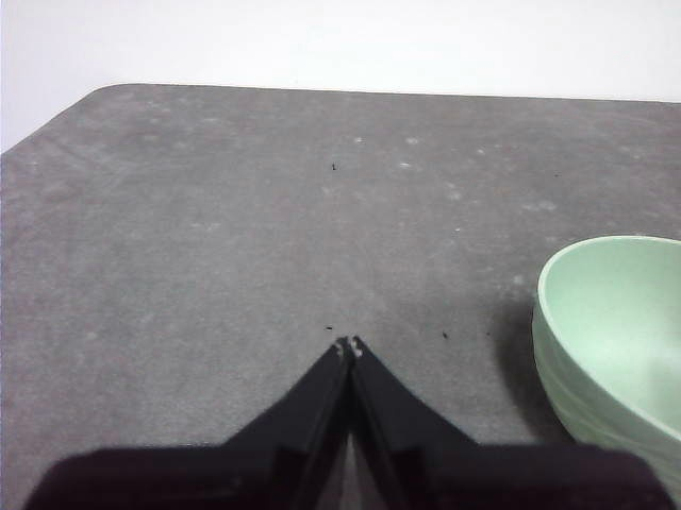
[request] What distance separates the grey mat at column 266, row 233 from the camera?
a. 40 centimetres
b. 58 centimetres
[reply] a. 40 centimetres
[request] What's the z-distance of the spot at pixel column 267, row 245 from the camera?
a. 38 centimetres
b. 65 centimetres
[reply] a. 38 centimetres
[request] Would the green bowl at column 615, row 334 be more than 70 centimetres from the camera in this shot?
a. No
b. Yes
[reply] a. No
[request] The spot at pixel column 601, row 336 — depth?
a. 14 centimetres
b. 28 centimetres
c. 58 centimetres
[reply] b. 28 centimetres
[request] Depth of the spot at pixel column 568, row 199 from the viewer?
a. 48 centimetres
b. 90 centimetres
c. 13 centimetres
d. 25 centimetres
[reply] a. 48 centimetres
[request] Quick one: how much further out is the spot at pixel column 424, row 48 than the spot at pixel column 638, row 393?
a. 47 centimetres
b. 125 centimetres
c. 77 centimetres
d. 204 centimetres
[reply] a. 47 centimetres
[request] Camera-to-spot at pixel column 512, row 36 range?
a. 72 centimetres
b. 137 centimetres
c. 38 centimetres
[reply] a. 72 centimetres
